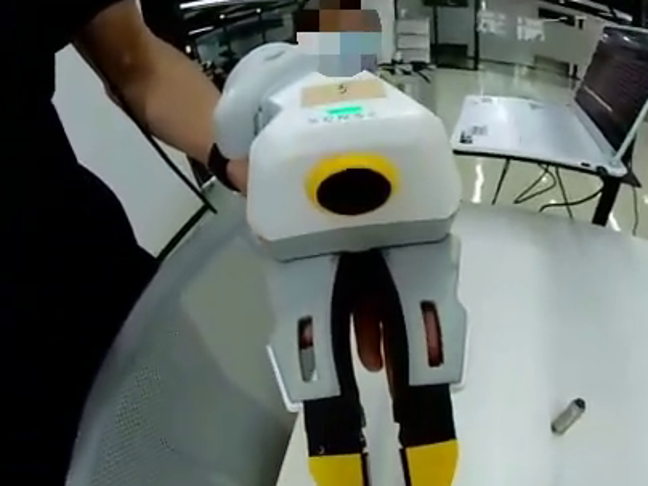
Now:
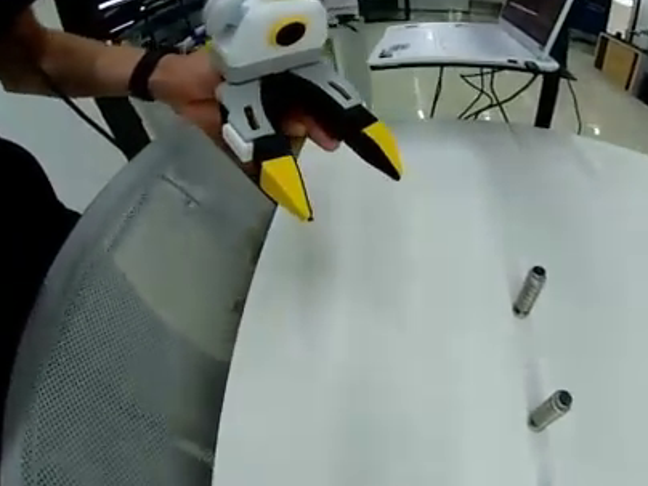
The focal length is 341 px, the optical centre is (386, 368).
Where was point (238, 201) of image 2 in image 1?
hidden
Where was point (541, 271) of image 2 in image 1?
[581, 404]
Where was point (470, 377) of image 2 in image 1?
[503, 481]
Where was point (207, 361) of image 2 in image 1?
[263, 414]
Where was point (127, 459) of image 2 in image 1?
out of view
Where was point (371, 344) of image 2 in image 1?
hidden
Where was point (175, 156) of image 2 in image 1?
hidden
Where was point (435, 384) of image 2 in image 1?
[472, 482]
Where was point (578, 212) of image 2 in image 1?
[622, 326]
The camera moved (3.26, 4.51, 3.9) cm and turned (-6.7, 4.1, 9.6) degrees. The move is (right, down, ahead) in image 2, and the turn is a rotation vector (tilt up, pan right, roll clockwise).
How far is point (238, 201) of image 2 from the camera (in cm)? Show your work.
In image 1: hidden, so can't triangulate
Depth ≈ 34.2 cm
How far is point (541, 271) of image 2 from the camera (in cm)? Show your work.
In image 1: (581, 404)
Lens distortion: too large to triangulate
Depth ≈ 24.2 cm
